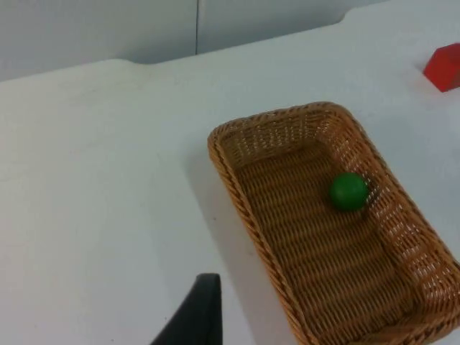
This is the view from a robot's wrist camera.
Q: Determine the physical width of the green ball at column 348, row 192.
A: 4.4 centimeters.
Q: Please tell me the depth of the green ball at column 348, row 192 as seen from the camera.
A: 51.4 centimeters.
Q: depth of the basket at column 366, row 276
A: 48.7 centimeters.
